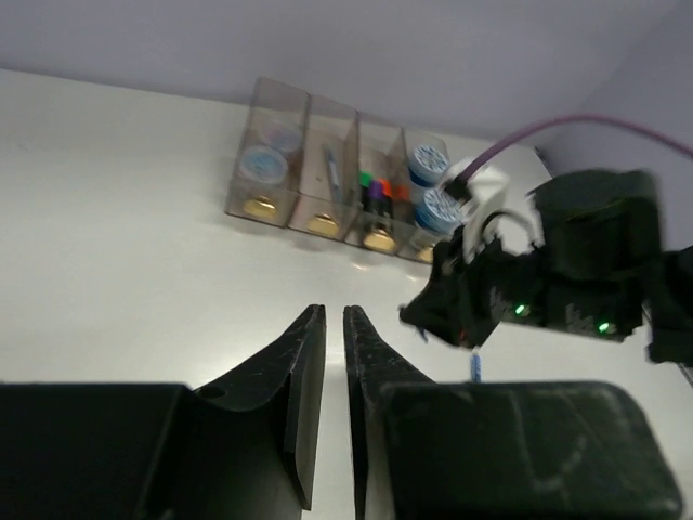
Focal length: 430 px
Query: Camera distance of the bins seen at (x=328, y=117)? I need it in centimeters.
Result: 67.0 centimetres
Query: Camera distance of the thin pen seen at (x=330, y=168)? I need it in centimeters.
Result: 64.0 centimetres
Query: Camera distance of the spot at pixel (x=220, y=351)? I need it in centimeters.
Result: 43.1 centimetres
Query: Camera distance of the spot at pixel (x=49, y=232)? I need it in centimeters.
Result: 43.2 centimetres
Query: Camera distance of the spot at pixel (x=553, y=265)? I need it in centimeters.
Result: 28.3 centimetres
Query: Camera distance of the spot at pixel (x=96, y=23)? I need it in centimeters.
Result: 51.6 centimetres
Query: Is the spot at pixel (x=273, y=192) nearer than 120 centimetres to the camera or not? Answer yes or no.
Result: yes
